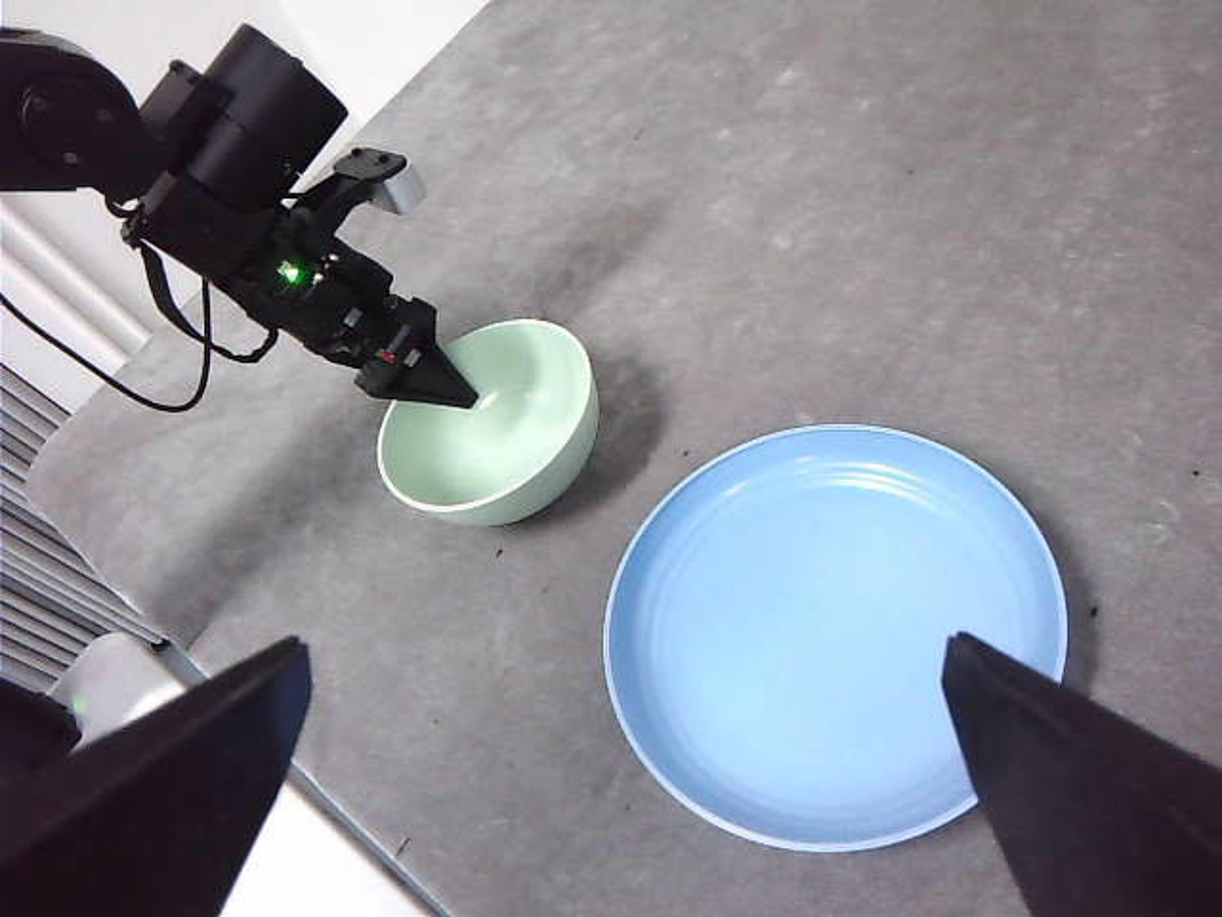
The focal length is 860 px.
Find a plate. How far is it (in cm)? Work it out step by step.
Location: (791, 593)
Edge pixels: (704, 816), (953, 451)
Apparent size = √((953 − 704)² + (816 − 451)²) = 442 px
Actual size ≈ 19.5 cm
Depth = focal length × actual size / apparent size = 860 × 19.5 / 442 = 37.9 cm
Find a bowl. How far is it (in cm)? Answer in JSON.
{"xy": [489, 463], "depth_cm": 52.7}
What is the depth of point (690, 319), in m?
0.54
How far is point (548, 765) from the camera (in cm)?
40.8
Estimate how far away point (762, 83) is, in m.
0.66
